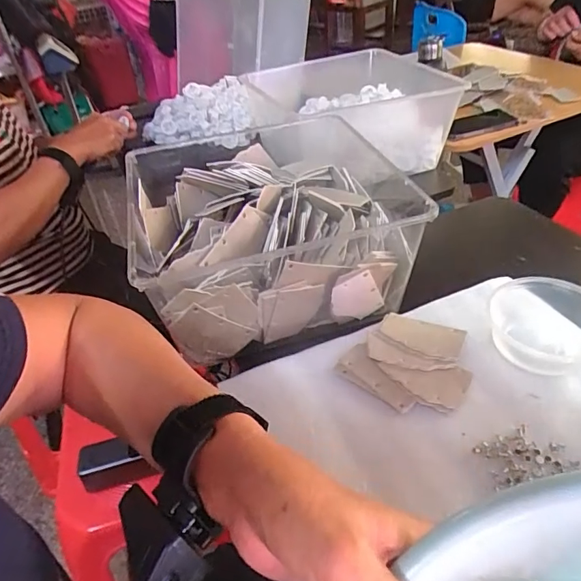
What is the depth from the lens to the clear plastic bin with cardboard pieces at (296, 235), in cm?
58.8
